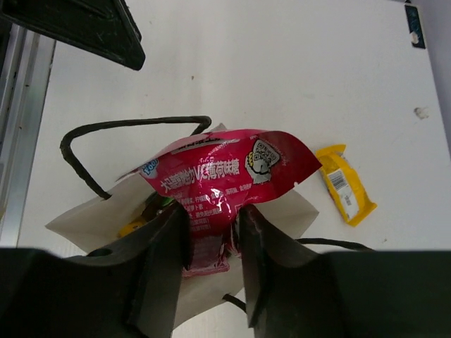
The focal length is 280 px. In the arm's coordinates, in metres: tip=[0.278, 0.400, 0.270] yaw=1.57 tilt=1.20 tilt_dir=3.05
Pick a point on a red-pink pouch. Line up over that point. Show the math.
Red-pink pouch: at (222, 176)
Where the gripper would land: (214, 203)
Error right in the image ~ -0.001 m
Error up in the image ~ 0.007 m
Image right, in the arm's axes = (cos(yaw), sin(yaw)) = (cos(1.57), sin(1.57)) = (0.001, 1.000)
Image up, in the arm's axes = (-sin(yaw), cos(yaw)) = (-1.000, 0.001)
Move = error right * image right + error up * image up = -0.001 * (0.001, 1.000) + 0.007 * (-1.000, 0.001) = (-0.007, -0.001) m
New position = tip + move = (0.278, 0.400) + (-0.007, -0.001) = (0.271, 0.399) m
Length of the move = sqrt((-0.007)**2 + (-0.001)**2) = 0.007 m
Already lined up (within 0.02 m)? 0.007 < 0.02, so yes
